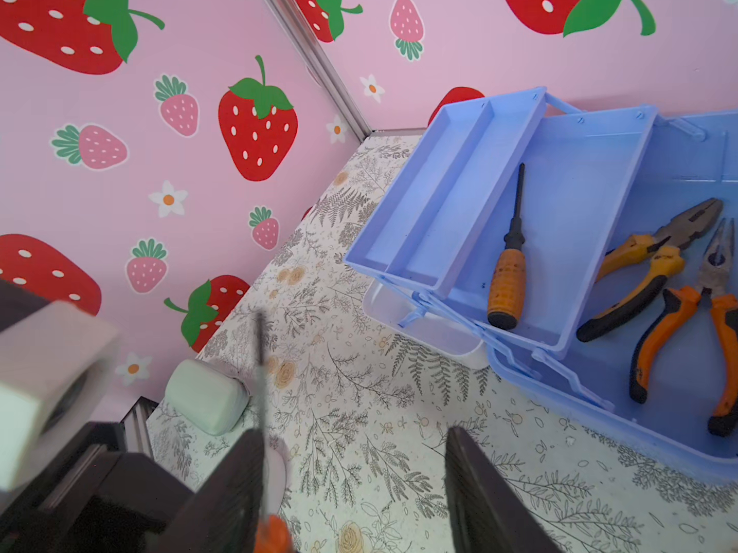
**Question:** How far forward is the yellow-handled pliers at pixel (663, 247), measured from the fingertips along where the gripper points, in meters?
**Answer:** 0.206

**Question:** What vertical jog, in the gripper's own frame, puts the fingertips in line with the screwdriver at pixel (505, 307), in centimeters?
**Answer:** 6.6 down

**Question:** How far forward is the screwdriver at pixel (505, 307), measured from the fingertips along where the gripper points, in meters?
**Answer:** 0.153

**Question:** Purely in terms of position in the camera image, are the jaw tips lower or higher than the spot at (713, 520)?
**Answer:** higher

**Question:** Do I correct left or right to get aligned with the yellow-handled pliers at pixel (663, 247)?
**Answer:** right

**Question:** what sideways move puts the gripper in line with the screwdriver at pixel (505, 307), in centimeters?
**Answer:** 11.8 right

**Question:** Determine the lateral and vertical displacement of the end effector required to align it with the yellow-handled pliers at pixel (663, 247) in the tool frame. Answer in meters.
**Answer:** 0.273 right, 0.046 down

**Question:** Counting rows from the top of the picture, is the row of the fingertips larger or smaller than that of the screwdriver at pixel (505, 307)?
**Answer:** larger

